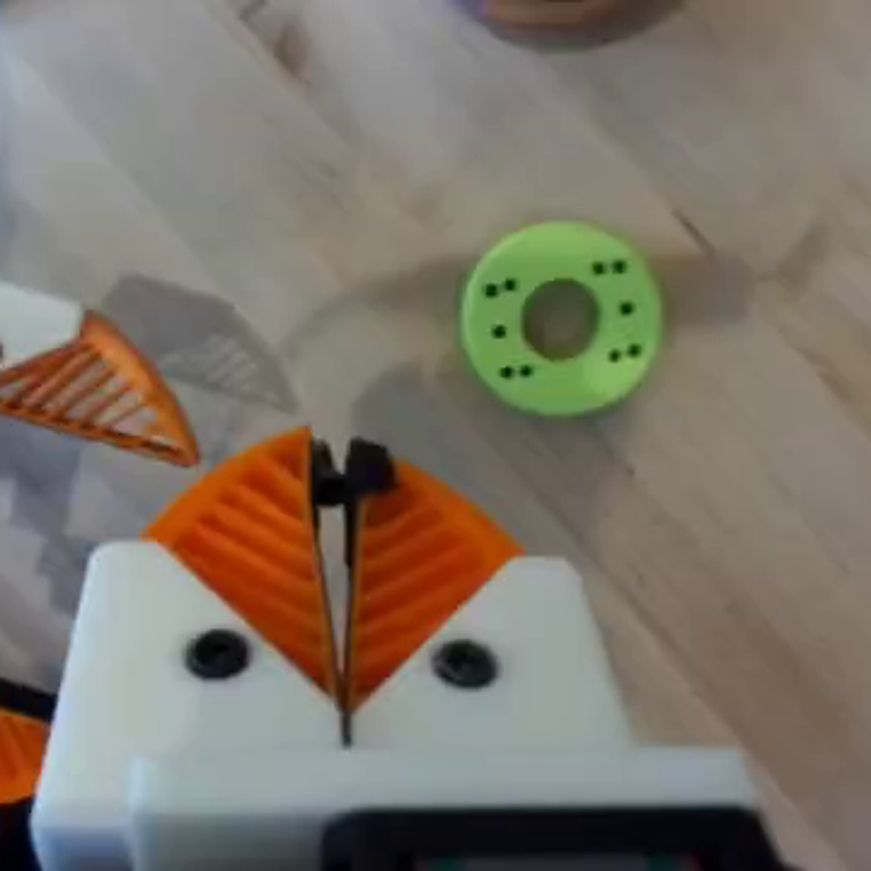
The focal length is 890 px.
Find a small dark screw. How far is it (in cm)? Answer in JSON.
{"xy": [218, 654], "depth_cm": 13.7}
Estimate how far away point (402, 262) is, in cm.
42.1
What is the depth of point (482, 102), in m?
0.41
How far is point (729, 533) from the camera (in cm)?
42.5
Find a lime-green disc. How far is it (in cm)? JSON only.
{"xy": [550, 252], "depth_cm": 39.5}
